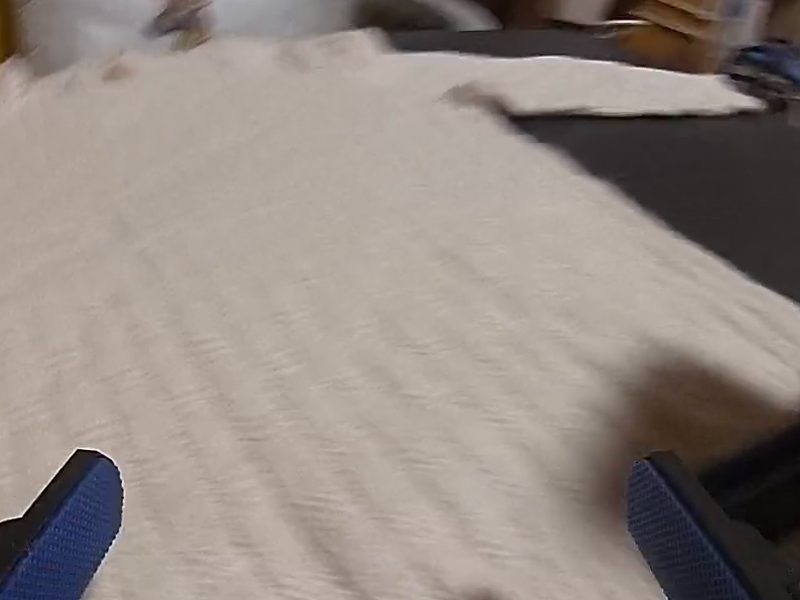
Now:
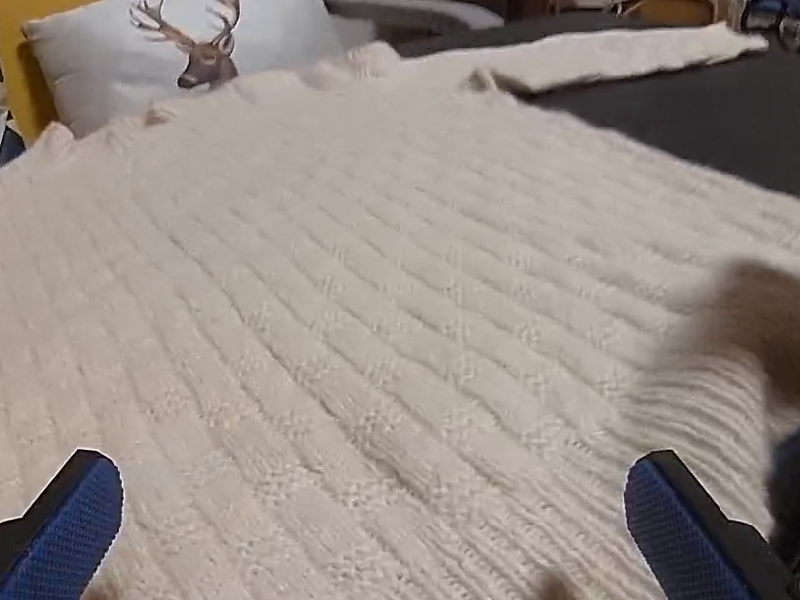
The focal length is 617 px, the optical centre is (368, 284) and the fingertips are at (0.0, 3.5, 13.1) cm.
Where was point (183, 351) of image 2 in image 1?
[116, 374]
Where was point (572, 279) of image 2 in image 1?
[546, 357]
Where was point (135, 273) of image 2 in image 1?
[74, 262]
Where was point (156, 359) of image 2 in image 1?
[85, 379]
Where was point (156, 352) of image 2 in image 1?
[86, 370]
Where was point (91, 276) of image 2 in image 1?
[26, 257]
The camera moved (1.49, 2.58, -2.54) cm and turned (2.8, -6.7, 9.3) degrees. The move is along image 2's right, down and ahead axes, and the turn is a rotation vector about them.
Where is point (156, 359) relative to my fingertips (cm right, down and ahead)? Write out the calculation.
Match in image 1: (85, 379)
Lens distortion: too large to triangulate
Estimated depth ≈ 21.7 cm
Right of the camera ≈ -7.8 cm
Down from the camera ≈ 2.8 cm
Offset = (right, down, depth) - fingertips = (-7.8, 2.8, 21.7) - (0.0, 3.5, 13.1) = (-7.8, -0.7, 8.6) cm
Between the fingers? no
